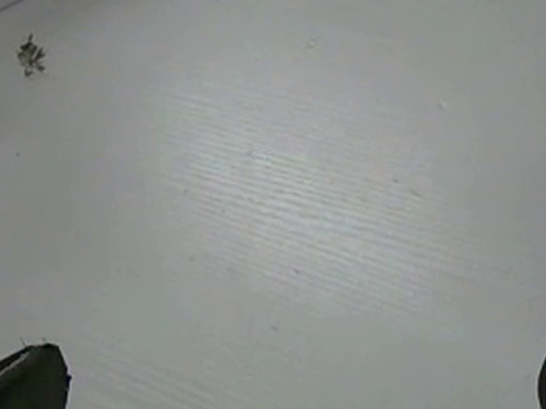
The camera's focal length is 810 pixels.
Q: Estimate how far from the lens the point at (88, 199) is. Answer in centimetres. Reply in plain English.
A: Depth: 37.1 centimeters.
Q: Estimate how far from the lens the point at (119, 303) is. Answer in centimetres. Reply in plain English.
A: Depth: 35.3 centimeters.
Q: Estimate how far from the lens the point at (397, 287) is. Answer in centimetres. Reply in plain English.
A: Depth: 32.6 centimeters.
